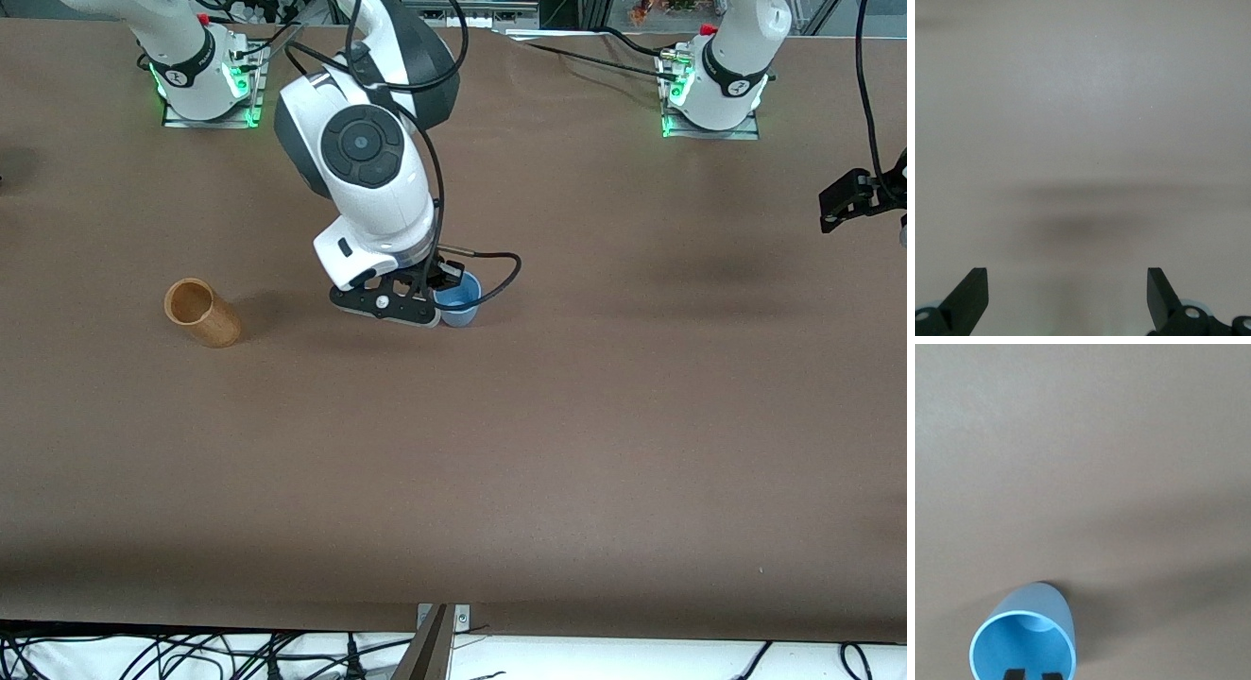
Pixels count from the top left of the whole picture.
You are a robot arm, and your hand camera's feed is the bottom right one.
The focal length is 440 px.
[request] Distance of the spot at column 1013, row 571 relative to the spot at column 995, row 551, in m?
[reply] 0.026 meters.
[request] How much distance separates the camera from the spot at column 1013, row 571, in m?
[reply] 0.408 meters.
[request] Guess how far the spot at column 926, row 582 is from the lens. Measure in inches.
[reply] 16.2 inches.
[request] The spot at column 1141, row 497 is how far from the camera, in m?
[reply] 0.396 meters.
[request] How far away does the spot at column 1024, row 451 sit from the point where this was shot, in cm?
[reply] 39.1 centimeters.
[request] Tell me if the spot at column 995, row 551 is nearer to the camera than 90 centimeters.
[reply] Yep.
